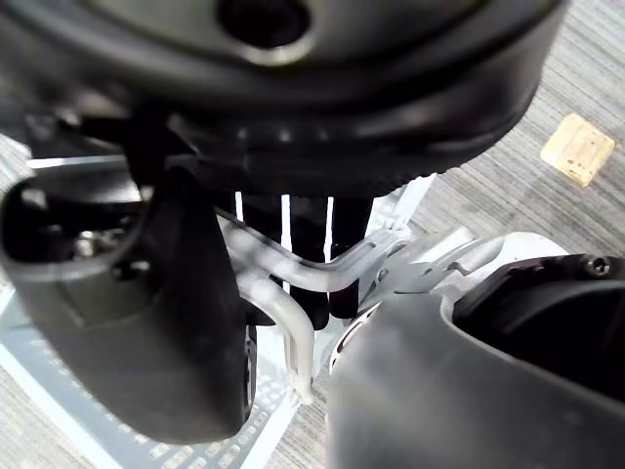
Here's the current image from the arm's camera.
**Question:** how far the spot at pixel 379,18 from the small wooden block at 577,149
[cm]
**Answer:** 75.9 cm

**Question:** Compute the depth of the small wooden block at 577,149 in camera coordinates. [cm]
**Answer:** 58.3 cm

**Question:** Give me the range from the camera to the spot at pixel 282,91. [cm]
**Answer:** 4.4 cm

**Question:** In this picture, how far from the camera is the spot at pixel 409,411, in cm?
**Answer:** 8.0 cm

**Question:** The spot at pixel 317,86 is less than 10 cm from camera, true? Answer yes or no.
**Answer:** Yes

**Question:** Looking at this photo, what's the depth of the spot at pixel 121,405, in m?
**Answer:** 0.060 m

